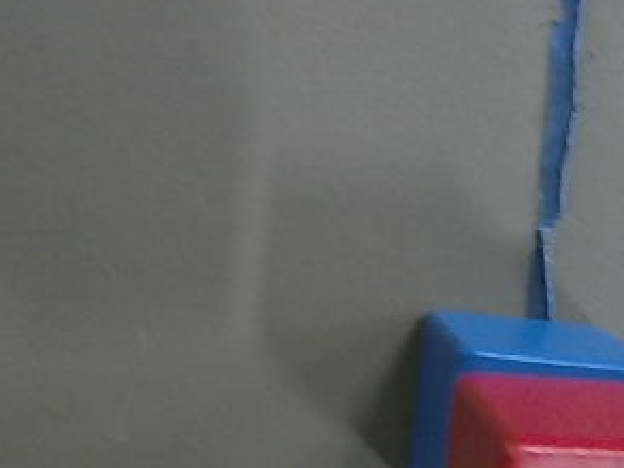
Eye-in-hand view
Which is further off, the surface at (471, 358) or the surface at (286, 230)? The surface at (286, 230) lies farther out.
Depth estimate for the surface at (348, 347), please. Estimated at 0.280 metres.
How far apart, point to point, are the surface at (292, 105) and the surface at (348, 347)? ~0.070 metres
The surface at (303, 245) — depth? It's about 0.276 metres away.
The surface at (286, 230) from the surface at (395, 315), distance? It's about 0.039 metres.
I want to know how far the surface at (303, 245) is from the surface at (471, 358). Roughly 0.065 metres in a straight line.
